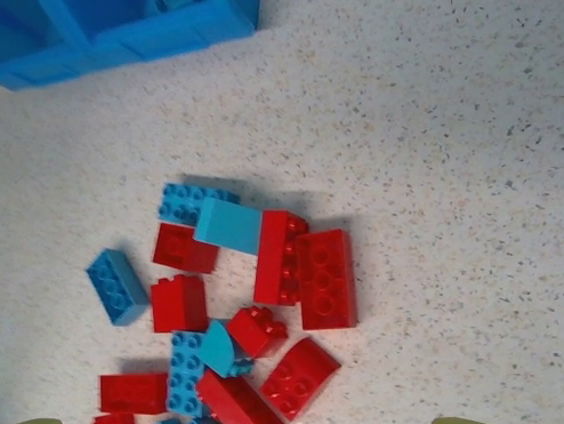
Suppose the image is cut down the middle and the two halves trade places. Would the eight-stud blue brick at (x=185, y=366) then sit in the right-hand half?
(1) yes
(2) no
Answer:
(1) yes
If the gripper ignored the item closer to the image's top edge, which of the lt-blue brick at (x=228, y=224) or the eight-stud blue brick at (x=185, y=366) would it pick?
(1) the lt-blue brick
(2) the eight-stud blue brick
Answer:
(2) the eight-stud blue brick
